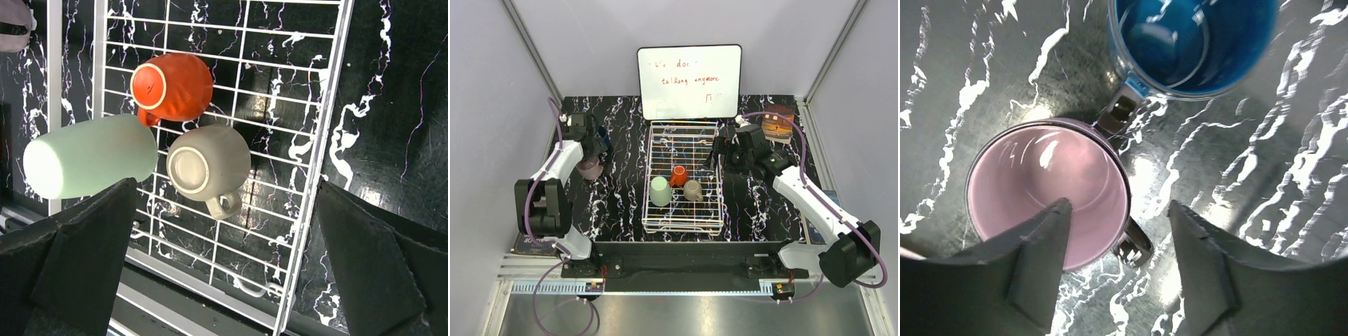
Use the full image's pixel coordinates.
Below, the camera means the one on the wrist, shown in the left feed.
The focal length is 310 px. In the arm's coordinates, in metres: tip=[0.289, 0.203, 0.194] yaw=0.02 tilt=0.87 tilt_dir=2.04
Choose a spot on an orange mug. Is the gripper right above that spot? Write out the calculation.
Orange mug: pixel (173, 86)
Spot straight below the gripper: (310, 148)
Error right in the image ~ -0.091 m
Error up in the image ~ 0.057 m
Image right, in the arm's axes = (cos(yaw), sin(yaw)) = (cos(0.02), sin(0.02)) = (1.000, 0.020)
Image up, in the arm's axes = (-sin(yaw), cos(yaw)) = (-0.020, 1.000)
Move = error right * image right + error up * image up = -0.091 * (1.000, 0.020) + 0.057 * (-0.020, 1.000) = (-0.092, 0.055) m
New position = tip + move = (0.289, 0.203) + (-0.092, 0.055) = (0.197, 0.258) m
Length of the move = sqrt((-0.092)**2 + 0.055**2) = 0.107 m
Lined up (within 0.02 m)? 0.107 >= 0.02, so no
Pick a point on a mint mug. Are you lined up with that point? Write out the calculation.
Mint mug: pixel (89, 156)
Spot straight below the gripper: (310, 148)
Error right in the image ~ -0.160 m
Error up in the image ~ -0.001 m
Image right, in the arm's axes = (cos(yaw), sin(yaw)) = (cos(0.02), sin(0.02)) = (1.000, 0.020)
Image up, in the arm's axes = (-sin(yaw), cos(yaw)) = (-0.020, 1.000)
Move = error right * image right + error up * image up = -0.160 * (1.000, 0.020) + (-0.001) * (-0.020, 1.000) = (-0.160, -0.004) m
New position = tip + move = (0.289, 0.203) + (-0.160, -0.004) = (0.129, 0.199) m
Length of the move = sqrt((-0.160)**2 + (-0.004)**2) = 0.160 m
Lined up (within 0.02 m)? 0.160 >= 0.02, so no
